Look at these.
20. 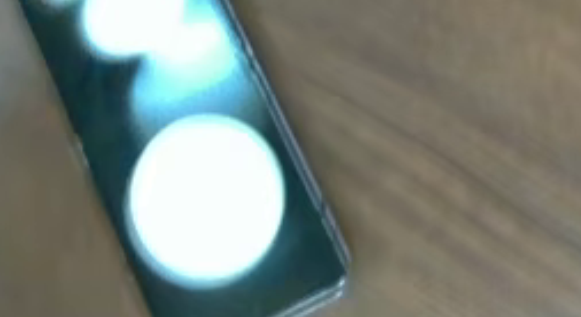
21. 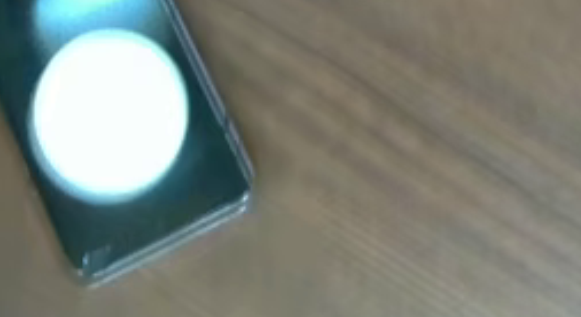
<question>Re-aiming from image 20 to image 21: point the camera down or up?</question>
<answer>Down.</answer>
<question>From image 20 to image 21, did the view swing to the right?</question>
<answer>Yes.</answer>
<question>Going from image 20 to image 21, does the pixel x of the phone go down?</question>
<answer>Yes.</answer>
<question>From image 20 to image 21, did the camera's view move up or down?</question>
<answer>Down.</answer>
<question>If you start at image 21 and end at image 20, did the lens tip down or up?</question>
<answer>Up.</answer>
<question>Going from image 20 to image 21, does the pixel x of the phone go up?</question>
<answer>No.</answer>
